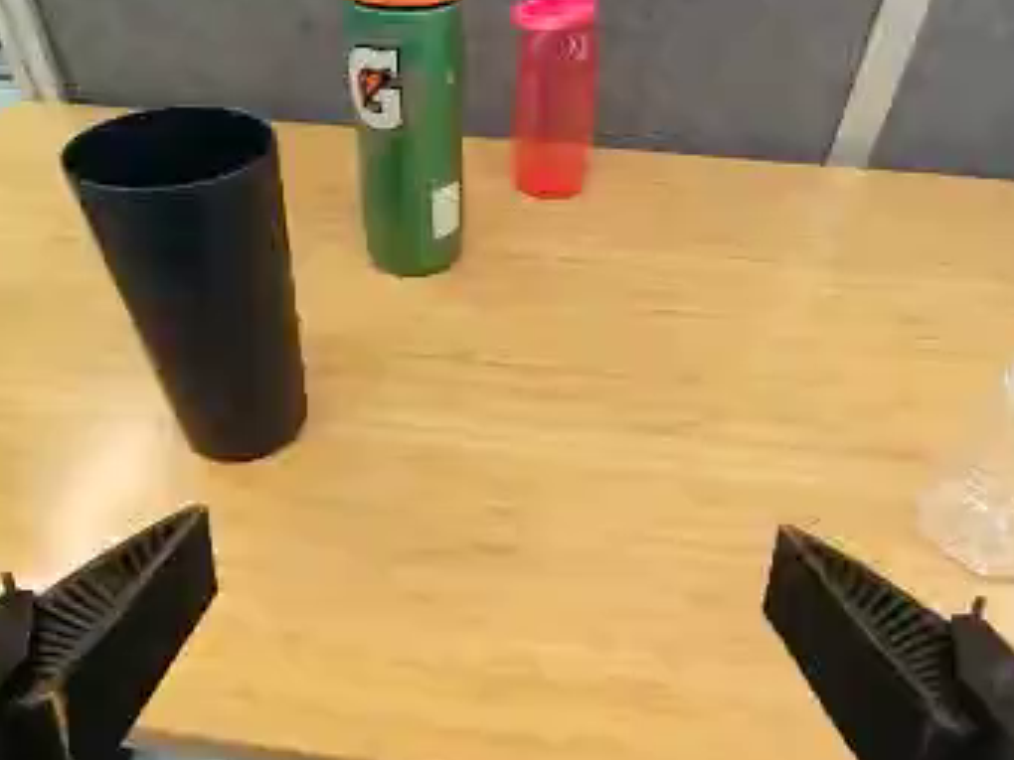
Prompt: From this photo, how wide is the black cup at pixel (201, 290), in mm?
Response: That'd be about 78 mm.

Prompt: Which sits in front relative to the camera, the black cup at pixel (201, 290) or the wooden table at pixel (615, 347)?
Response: Going with the black cup.

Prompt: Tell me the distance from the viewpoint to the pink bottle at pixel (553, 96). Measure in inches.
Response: It's 23 in away.

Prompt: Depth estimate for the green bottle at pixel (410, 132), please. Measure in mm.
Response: That's 466 mm.

